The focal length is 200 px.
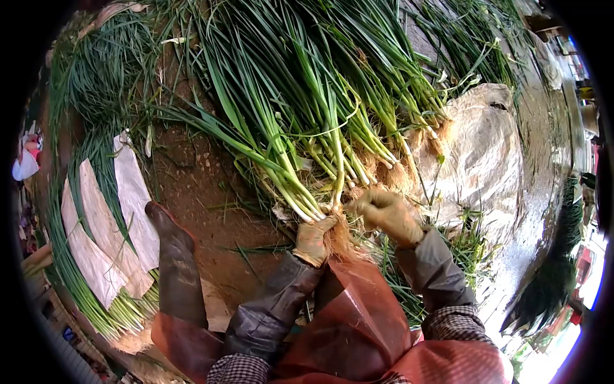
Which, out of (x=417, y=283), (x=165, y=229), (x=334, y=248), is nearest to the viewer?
(x=417, y=283)

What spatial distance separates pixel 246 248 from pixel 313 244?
31.9 centimetres

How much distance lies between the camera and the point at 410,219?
0.30 metres

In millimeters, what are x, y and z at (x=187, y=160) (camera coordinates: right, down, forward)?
(-390, -102, 518)

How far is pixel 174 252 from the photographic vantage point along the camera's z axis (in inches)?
17.69

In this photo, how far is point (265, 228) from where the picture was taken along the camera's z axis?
22.55 inches

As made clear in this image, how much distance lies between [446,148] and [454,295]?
46.9 centimetres

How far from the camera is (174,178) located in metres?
0.52

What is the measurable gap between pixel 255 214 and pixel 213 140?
0.25 meters

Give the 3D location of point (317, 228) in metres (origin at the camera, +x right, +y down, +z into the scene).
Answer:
(0.010, 0.067, 0.369)

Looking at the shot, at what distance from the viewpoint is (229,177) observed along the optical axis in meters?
0.53

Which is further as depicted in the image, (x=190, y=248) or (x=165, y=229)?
(x=190, y=248)

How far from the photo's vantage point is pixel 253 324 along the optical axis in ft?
0.91

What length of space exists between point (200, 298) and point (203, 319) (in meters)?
0.06

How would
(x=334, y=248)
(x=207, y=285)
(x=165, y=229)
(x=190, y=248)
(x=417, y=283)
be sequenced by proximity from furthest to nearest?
1. (x=207, y=285)
2. (x=190, y=248)
3. (x=165, y=229)
4. (x=334, y=248)
5. (x=417, y=283)

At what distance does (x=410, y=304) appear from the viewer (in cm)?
60.5

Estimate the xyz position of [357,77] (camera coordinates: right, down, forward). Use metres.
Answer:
(0.123, -0.315, 0.460)

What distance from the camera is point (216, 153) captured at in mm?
513

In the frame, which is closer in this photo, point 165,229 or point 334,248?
point 334,248

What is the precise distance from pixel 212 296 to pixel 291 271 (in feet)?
1.68

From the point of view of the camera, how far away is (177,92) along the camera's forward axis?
1.523ft

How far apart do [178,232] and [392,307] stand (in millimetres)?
615

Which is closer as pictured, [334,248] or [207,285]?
[334,248]
